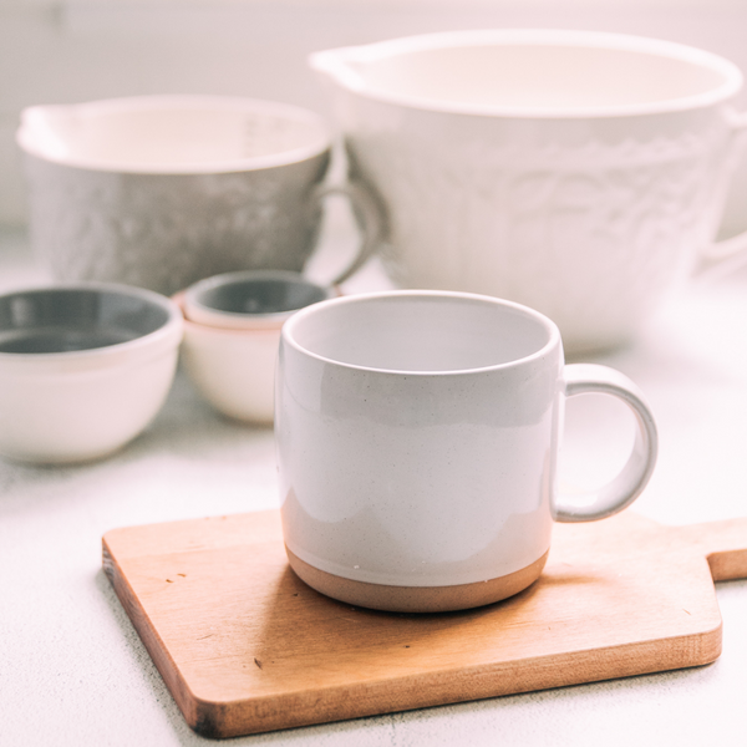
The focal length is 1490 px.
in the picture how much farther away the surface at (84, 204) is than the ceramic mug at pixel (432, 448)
9.1 inches
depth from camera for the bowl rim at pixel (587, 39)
31.7 inches
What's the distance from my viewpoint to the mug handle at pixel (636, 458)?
20.2 inches
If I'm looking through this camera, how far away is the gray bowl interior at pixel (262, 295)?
27.7 inches
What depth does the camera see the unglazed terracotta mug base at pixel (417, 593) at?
19.1 inches
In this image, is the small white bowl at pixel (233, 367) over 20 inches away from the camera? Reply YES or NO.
YES
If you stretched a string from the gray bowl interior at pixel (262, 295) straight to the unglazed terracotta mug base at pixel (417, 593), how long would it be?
10.0 inches
